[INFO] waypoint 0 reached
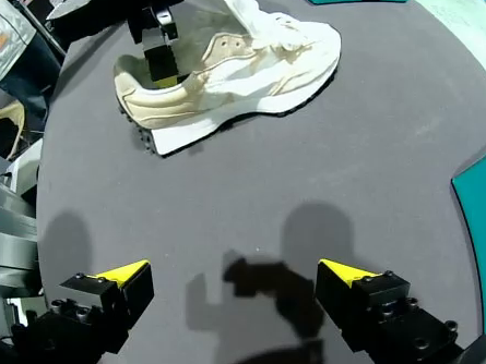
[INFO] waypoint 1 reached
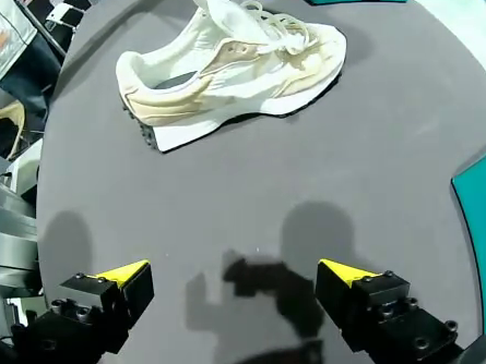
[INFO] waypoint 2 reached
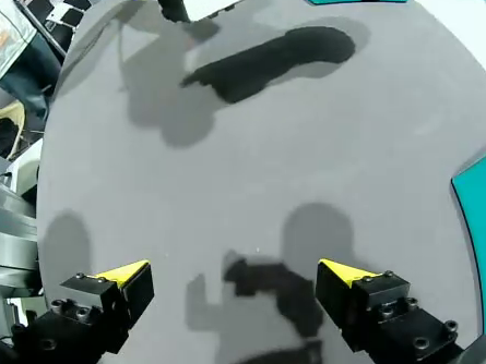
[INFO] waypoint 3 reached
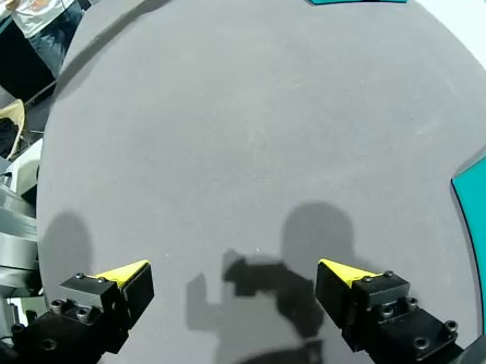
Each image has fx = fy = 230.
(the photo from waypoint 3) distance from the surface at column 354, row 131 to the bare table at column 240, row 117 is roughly fourteen centimetres
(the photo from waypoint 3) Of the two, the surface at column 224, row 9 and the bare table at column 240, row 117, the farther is the surface at column 224, row 9.
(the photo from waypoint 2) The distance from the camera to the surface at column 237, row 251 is twenty-three centimetres.
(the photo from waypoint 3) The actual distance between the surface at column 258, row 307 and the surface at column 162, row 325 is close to eleven centimetres.
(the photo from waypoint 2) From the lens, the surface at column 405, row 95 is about twenty-six centimetres away.
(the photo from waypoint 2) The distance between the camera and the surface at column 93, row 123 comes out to thirty-two centimetres.
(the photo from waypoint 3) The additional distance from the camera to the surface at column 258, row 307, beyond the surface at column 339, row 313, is twelve centimetres.
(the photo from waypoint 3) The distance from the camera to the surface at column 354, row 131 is twenty-five centimetres.
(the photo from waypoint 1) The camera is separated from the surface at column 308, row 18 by thirty-three centimetres.
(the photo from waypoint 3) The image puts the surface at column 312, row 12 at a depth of thirty-four centimetres.
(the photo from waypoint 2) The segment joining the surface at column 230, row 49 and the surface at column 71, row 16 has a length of one hundred ninety-five centimetres.
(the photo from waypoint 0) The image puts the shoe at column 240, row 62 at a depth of twenty centimetres.
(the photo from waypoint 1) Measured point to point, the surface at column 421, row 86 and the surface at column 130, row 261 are forty-eight centimetres apart.
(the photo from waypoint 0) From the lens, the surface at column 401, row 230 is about twenty-one centimetres away.
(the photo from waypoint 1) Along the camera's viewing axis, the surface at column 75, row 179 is twenty-nine centimetres out.
